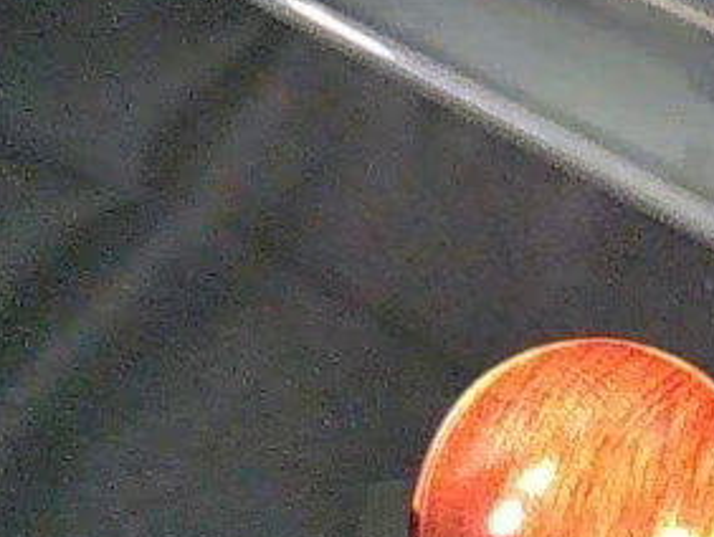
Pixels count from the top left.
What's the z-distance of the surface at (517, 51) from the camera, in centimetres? It's roughly 27.1 cm from the lens.
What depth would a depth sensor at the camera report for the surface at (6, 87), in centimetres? Around 29.3 cm.
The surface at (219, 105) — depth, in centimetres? The camera is 28.2 cm from the surface at (219, 105).
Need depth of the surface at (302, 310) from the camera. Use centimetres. Estimated at 25.9 cm.
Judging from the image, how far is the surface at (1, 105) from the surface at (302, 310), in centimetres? approx 10.6 cm
